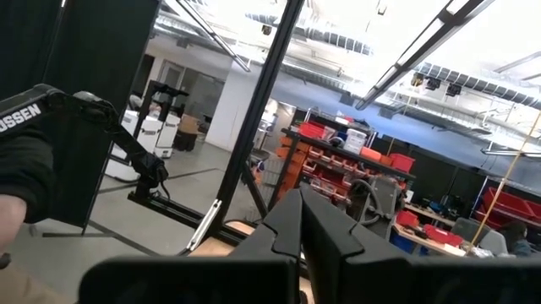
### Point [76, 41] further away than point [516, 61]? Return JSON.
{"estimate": false}

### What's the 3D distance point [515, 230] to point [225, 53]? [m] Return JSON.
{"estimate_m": 4.97}

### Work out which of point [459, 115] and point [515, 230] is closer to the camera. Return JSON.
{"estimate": "point [515, 230]"}

